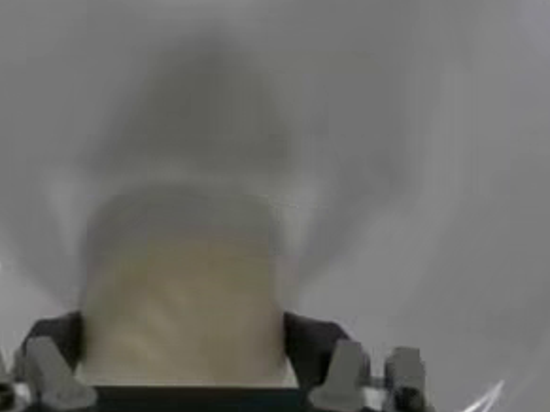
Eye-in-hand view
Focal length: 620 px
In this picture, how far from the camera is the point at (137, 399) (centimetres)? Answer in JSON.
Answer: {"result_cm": 15.7}
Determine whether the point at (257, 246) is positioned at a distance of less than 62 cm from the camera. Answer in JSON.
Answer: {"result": true}
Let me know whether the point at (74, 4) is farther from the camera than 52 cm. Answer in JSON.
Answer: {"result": false}
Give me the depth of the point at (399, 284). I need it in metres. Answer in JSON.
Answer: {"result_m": 0.270}
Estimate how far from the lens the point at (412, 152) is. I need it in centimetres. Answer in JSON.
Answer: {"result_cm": 26.4}
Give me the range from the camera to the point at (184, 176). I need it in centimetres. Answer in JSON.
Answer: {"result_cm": 23.8}
